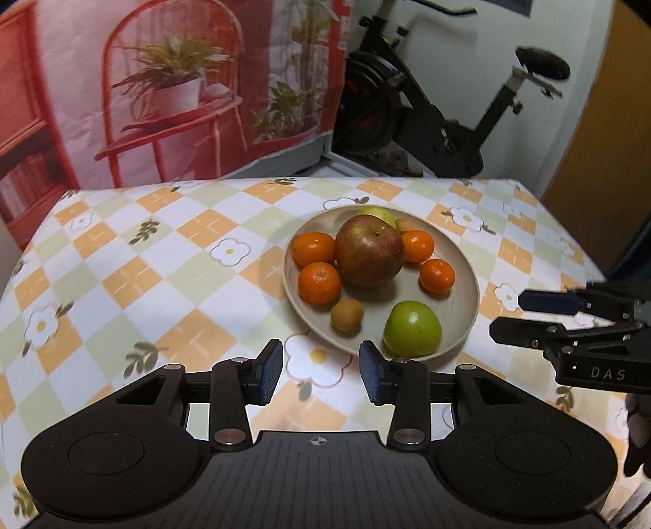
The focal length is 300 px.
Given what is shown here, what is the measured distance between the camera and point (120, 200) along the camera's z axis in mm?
366

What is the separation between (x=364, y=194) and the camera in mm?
416

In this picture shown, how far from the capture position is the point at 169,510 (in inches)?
1.41

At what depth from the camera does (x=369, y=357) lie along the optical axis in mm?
126

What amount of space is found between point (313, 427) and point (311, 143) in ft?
3.847

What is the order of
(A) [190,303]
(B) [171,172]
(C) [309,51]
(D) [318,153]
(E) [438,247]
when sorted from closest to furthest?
(A) [190,303]
(E) [438,247]
(B) [171,172]
(C) [309,51]
(D) [318,153]

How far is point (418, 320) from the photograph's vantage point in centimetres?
22.0

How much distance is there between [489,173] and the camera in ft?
4.132

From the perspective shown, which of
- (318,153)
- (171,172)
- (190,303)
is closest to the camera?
(190,303)

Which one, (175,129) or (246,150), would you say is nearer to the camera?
(175,129)

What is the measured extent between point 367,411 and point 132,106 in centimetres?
76.5

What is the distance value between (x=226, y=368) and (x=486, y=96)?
1.474 meters

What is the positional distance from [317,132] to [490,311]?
3.604 ft

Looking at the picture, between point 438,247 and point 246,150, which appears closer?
point 438,247

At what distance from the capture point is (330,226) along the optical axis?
33.1 cm

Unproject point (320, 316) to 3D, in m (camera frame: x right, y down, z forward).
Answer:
(-0.002, 0.034, 0.266)

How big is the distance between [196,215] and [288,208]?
0.384ft

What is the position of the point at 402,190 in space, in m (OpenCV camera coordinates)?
(0.120, -0.131, 0.435)

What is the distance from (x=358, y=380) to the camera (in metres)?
0.236

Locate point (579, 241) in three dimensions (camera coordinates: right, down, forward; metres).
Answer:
(0.752, -0.105, 0.648)

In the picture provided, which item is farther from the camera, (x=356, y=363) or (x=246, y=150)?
(x=246, y=150)

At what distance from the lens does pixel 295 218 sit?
14.23 inches

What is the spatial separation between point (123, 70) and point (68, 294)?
0.543 meters
